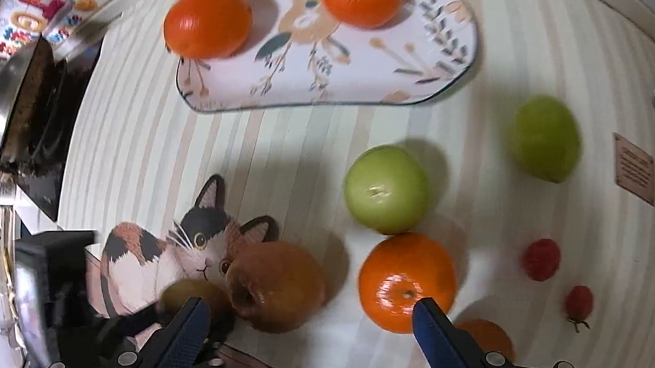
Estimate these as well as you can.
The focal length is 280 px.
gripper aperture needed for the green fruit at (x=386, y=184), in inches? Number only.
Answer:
1.9
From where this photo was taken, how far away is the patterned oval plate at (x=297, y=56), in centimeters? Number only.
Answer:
21.2
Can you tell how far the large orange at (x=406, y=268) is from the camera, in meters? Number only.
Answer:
0.144
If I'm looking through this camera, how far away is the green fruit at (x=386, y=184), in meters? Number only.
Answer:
0.141
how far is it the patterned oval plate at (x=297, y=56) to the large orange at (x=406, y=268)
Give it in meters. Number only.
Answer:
0.193
